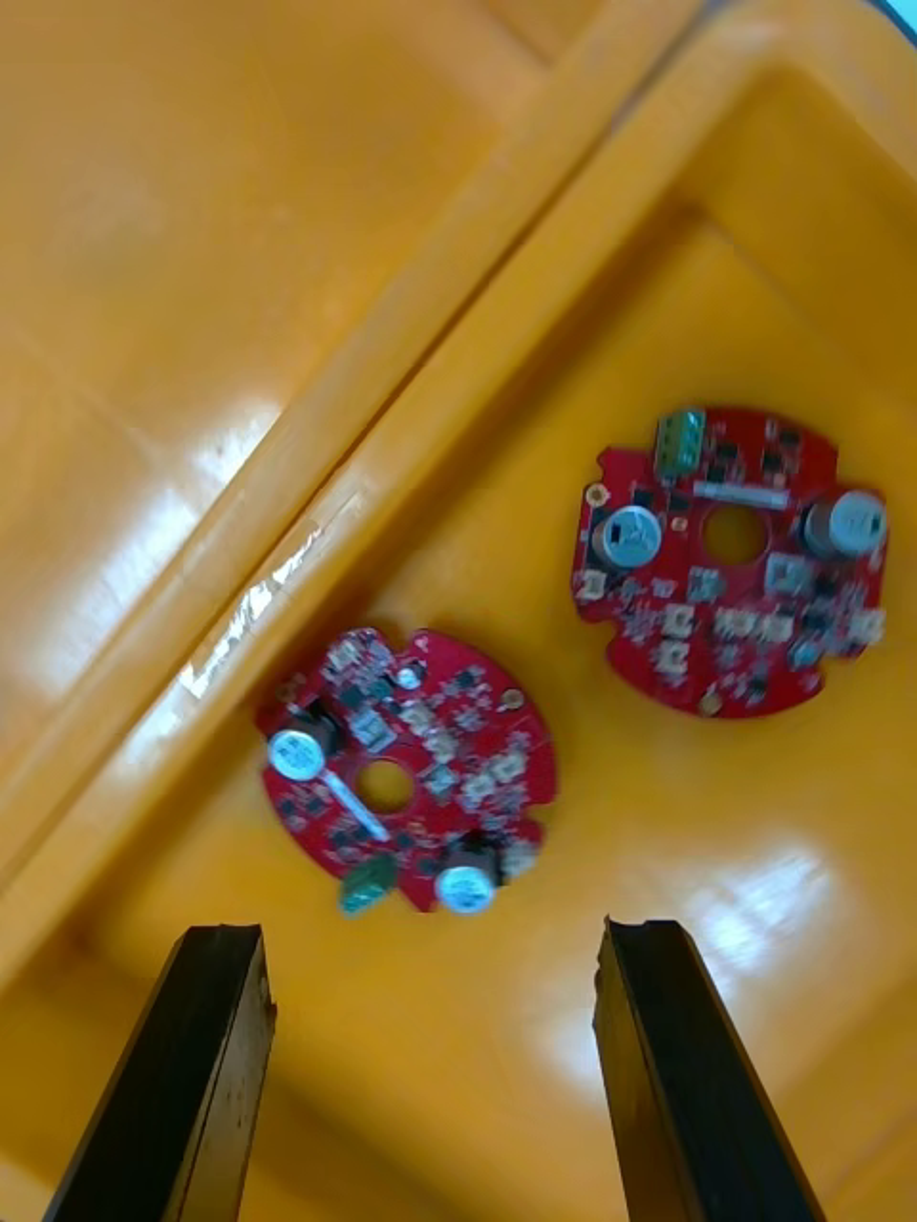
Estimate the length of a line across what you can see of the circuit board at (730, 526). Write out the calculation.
Actual size ≈ 9.0 cm
Edges: (722, 717), (736, 409)
Size in the image = √((736 − 722)² + (717 − 409)²) = 308 px
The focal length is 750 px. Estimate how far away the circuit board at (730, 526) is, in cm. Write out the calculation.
Depth = focal length × actual size ÷ size in the image = 750 × 9.0 ÷ 308 = 21.9 cm
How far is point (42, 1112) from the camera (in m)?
0.203
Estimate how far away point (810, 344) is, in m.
0.218
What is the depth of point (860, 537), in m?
0.203
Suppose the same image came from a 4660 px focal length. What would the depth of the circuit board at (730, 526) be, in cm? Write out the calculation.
Depth = focal length × actual size ÷ size in the image = 4660 × 9.0 ÷ 308 = 136.2 cm
